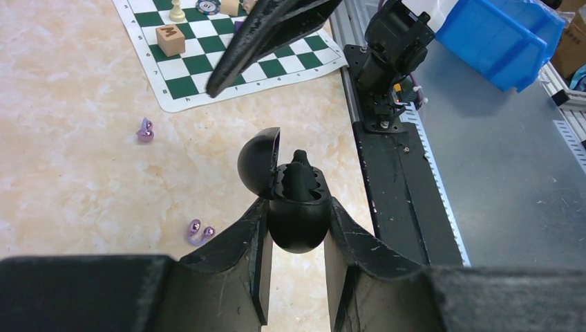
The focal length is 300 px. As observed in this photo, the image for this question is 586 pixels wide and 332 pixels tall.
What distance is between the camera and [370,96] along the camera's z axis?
1.645 feet

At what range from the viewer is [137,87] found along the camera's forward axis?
0.408 meters

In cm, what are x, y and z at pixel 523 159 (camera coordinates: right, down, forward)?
(41.3, -1.2, 54.1)

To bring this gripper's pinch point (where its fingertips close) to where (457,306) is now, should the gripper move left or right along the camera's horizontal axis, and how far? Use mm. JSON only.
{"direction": "right", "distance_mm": 21}

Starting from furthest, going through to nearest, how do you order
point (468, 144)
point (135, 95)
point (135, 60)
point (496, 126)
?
point (496, 126) → point (468, 144) → point (135, 60) → point (135, 95)

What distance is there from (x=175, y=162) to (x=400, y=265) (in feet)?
1.132

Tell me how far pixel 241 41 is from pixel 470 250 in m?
0.433

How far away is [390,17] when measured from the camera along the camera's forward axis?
0.399 m

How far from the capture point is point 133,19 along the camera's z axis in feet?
1.528

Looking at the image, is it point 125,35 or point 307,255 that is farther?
point 125,35

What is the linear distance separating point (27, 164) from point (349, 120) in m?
0.417

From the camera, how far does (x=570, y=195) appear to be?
1.724 feet

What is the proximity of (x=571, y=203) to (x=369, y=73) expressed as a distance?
42.3cm

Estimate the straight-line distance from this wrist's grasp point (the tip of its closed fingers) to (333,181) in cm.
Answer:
27.1

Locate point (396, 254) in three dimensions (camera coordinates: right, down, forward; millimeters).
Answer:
(28, 25, 85)

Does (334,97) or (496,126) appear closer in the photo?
(334,97)

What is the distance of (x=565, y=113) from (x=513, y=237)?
0.408 metres

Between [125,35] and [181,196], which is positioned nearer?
[181,196]

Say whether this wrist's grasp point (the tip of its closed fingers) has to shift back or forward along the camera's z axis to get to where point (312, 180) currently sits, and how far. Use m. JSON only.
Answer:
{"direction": "back", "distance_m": 0.038}

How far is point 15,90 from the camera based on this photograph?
0.361m

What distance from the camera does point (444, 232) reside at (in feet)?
1.368

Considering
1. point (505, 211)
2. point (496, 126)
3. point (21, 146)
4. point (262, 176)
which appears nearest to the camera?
point (262, 176)

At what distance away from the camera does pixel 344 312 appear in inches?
3.79

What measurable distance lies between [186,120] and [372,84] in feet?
0.961

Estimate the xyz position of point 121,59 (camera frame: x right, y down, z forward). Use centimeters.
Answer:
(-25.2, -15.3, 42.4)

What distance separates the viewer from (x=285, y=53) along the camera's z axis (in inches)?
20.37

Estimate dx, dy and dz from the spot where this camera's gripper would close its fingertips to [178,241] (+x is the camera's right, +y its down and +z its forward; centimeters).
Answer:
(-13.1, 6.3, 17.7)
